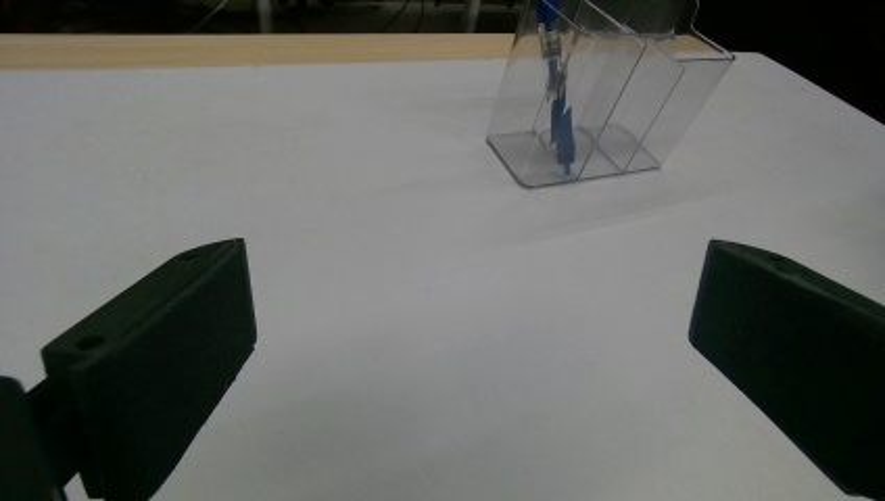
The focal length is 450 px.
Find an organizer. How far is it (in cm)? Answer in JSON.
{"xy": [612, 76], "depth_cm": 25.0}
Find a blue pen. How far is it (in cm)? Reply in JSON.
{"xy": [547, 26], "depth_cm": 24.5}
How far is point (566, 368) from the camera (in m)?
0.210
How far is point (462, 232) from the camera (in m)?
0.258
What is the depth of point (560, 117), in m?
0.261
